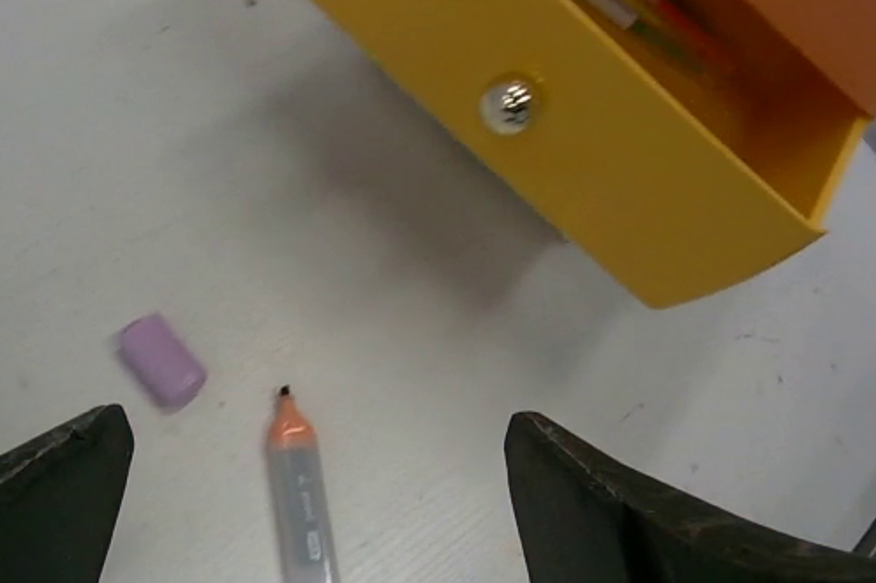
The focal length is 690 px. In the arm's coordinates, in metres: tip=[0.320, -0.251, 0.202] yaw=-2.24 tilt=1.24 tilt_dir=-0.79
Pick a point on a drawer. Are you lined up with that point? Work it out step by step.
Drawer: pixel (617, 184)
Spot straight below the gripper: (198, 510)
Error right in the picture ≈ 0.130 m
Error up in the picture ≈ 0.112 m
Picture right, in the arm's axes = (cos(yaw), sin(yaw)) = (cos(-2.24), sin(-2.24)) = (-0.620, -0.784)
Picture up, in the arm's axes = (-sin(yaw), cos(yaw)) = (0.784, -0.620)
Move = error right * picture right + error up * picture up = 0.130 * (-0.620, -0.784) + 0.112 * (0.784, -0.620) = (0.007, -0.171) m
Goal = tip + move = (0.320, -0.251) + (0.007, -0.171) = (0.327, -0.422) m
Distance to move = sqrt(0.007^2 + (-0.171)^2) = 0.171 m
Lined up (within 0.02 m)? 0.171 >= 0.02, so no
